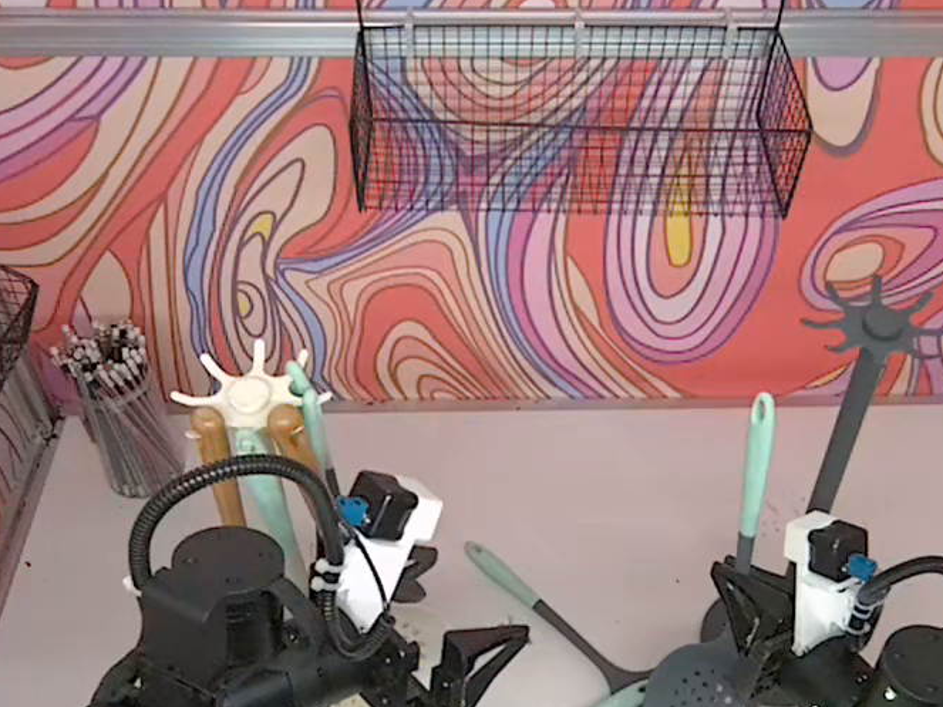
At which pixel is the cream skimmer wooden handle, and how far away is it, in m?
(286, 427), 0.650 m
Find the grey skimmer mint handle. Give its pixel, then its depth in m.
(312, 404), 0.675 m
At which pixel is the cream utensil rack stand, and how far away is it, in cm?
(252, 396), 67.7 cm
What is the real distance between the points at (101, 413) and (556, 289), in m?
0.496
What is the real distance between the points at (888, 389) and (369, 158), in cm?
70.0
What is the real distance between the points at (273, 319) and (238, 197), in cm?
15.0
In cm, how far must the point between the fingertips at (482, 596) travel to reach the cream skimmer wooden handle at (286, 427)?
16.8
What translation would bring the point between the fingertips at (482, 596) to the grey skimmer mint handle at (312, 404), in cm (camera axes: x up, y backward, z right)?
12.5, 1.4, -11.0
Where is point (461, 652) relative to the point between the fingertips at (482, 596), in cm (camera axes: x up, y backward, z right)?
-2.3, 10.0, -1.1
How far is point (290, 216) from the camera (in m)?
1.077
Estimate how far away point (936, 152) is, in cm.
102.9
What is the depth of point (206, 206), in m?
1.066
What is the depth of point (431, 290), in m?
1.145
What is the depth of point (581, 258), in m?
1.121
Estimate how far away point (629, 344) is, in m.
1.210
